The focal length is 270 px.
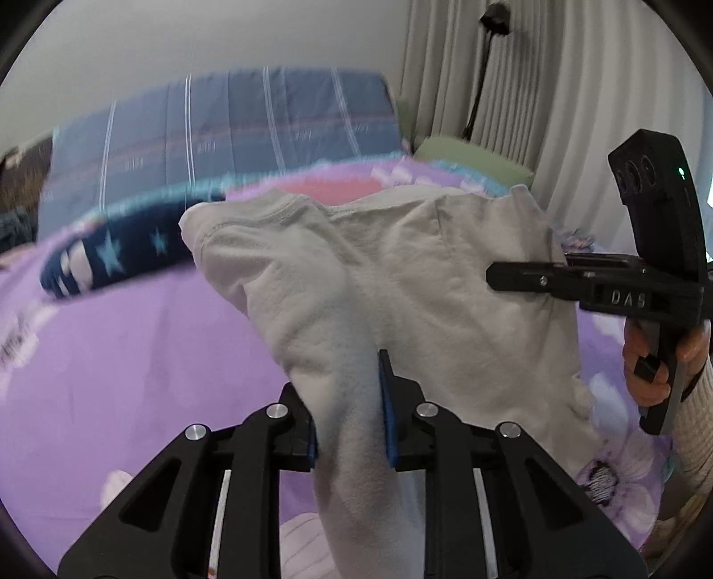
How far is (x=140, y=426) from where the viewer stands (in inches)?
5.48

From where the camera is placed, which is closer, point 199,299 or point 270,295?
point 270,295

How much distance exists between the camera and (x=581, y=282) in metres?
0.100

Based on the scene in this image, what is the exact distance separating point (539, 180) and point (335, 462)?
4.120ft

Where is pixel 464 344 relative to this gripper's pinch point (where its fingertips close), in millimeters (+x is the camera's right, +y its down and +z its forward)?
(62, -4, 13)

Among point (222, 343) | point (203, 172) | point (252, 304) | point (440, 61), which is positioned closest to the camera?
point (252, 304)

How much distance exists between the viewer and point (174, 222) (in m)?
0.273

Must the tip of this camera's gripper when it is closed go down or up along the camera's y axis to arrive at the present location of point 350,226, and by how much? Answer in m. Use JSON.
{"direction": "up", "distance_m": 0.070}

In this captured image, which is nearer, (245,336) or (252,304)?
(252,304)

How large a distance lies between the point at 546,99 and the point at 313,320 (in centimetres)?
126.2

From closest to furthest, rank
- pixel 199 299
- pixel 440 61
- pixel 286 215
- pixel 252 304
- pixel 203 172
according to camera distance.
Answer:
pixel 252 304
pixel 286 215
pixel 199 299
pixel 203 172
pixel 440 61

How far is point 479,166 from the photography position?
91.0cm

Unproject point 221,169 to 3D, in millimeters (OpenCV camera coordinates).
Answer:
(-424, -383, 740)

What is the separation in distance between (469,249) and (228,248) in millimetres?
133

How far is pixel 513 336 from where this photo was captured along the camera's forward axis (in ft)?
0.468

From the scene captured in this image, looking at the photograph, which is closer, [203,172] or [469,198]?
[469,198]

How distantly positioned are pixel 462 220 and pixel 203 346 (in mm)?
225

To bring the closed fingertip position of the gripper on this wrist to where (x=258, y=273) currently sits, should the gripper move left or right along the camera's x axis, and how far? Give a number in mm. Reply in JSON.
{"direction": "left", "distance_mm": 37}

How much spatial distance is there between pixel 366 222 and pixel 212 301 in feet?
0.608

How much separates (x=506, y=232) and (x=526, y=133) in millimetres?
1098

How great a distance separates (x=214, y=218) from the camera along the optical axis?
11.4cm

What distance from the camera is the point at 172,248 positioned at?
0.279 m

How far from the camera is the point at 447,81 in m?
1.037

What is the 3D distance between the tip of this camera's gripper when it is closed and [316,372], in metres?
0.049

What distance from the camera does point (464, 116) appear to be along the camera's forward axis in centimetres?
107.7

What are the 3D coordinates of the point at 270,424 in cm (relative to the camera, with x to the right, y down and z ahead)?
(-2.3, 3.8, 6.8)

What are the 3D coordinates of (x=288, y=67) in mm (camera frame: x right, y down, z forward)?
(-271, -919, 836)
